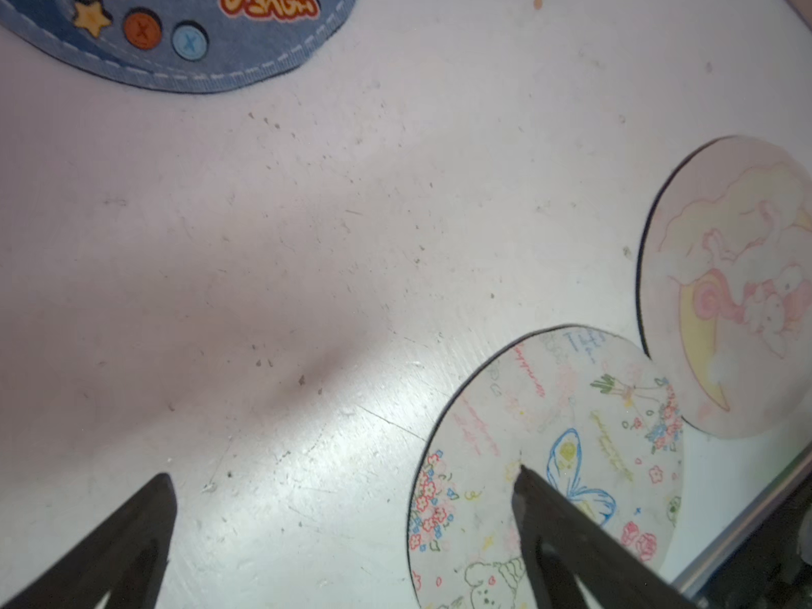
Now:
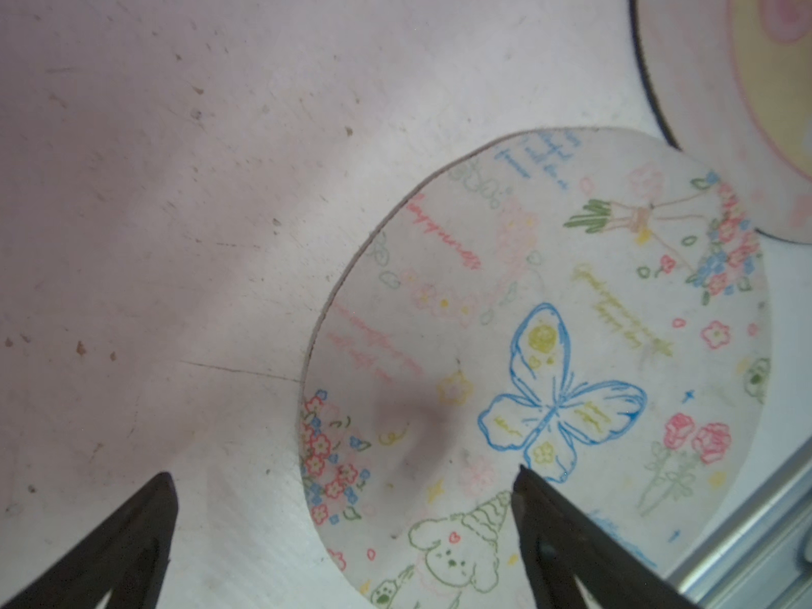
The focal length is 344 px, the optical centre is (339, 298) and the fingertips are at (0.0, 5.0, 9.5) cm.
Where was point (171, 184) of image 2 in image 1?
[391, 295]
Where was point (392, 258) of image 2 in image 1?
[500, 376]
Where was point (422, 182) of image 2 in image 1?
[523, 336]
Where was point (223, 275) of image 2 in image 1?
[402, 358]
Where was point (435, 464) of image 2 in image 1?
[492, 522]
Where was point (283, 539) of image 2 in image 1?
[383, 556]
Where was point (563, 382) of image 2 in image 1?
[573, 483]
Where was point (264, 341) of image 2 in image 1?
[412, 407]
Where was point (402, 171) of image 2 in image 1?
[514, 327]
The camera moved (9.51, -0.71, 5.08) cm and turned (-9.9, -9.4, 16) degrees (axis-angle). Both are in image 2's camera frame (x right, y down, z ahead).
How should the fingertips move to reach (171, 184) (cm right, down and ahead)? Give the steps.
Same point in image 1: (391, 295)
Lens distortion: small
Corrected for the turn = (391, 295) rotated by (9.9, 9.4, -16) degrees = (440, 211)
Parallax in x = 440 - 171 = 269 px
Pixels from centre = 440 - 339 = 101 px
Depth = (focal length * move right - pixels from centre * move ahead) / parallax = (344 * 9.51 - 101 * 5.08) / 269 = (3271.44 - 513.08) / 269 = 2758.36 / 269 = 10.3 cm
Right of the camera ~ -5.0 cm
Down from the camera ~ -3.2 cm
Offset = (right, down, depth) - fingertips = (-5.0, -3.2, 10.3) - (0.0, 5.0, 9.5) = (-5.0, -8.2, 0.8) cm
Between the fingers? no
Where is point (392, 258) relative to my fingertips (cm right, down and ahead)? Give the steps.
Same point in image 1: (500, 376)
Lens distortion: small
Corrected for the turn = (500, 376) rotated by (9.9, 9.4, -16) degrees = (581, 261)
Parallax in x = 581 - 392 = 189 px
Pixels from centre = 581 - 339 = 242 px
Depth = (focal length * move right - pixels from centre * move ahead) / parallax = (344 * 9.51 - 242 * 5.08) / 189 = (3271.44 - 1229.36) / 189 = 2042.08 / 189 = 10.8 cm
Right of the camera = (x - centre x) * depth / focal length = (392 - 339) * 10.8 / 344 = 1.7 cm
Down from the camera = (y - centre y) * depth / focal length = (258 - 298) * 10.8 / 344 = -1.3 cm
Offset = (right, down, depth) - fingertips = (1.7, -1.3, 10.8) - (0.0, 5.0, 9.5) = (1.7, -6.3, 1.3) cm
Between the fingers? no
